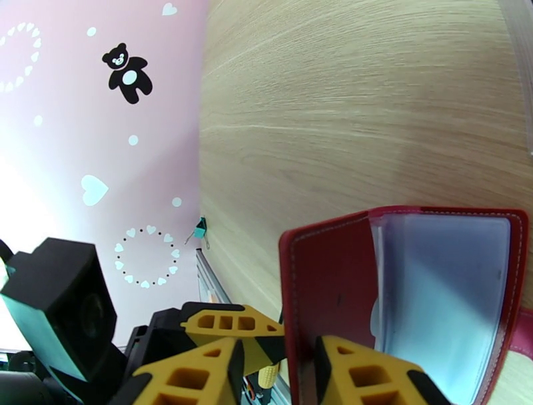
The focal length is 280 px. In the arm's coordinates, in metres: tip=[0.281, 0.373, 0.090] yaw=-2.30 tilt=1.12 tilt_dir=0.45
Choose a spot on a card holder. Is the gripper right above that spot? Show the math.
Card holder: pixel (326, 300)
Where the gripper would land: (341, 327)
Offset right in the image ≈ -0.002 m
Offset up in the image ≈ 0.014 m
Image right, in the arm's axes = (cos(yaw), sin(yaw)) = (cos(-2.30), sin(-2.30)) = (-0.666, -0.746)
Image up, in the arm's axes = (-sin(yaw), cos(yaw)) = (0.746, -0.666)
Move = offset right × image right + offset up × image up = -0.002 × (-0.666, -0.746) + 0.014 × (0.746, -0.666) = (0.012, -0.008) m
New position = tip + move = (0.281, 0.373) + (0.012, -0.008) = (0.293, 0.365) m
Length of the move = √(0.012² + (-0.008)²) = 0.014 m
Lined up (within 0.02 m)? 0.014 < 0.02, so yes
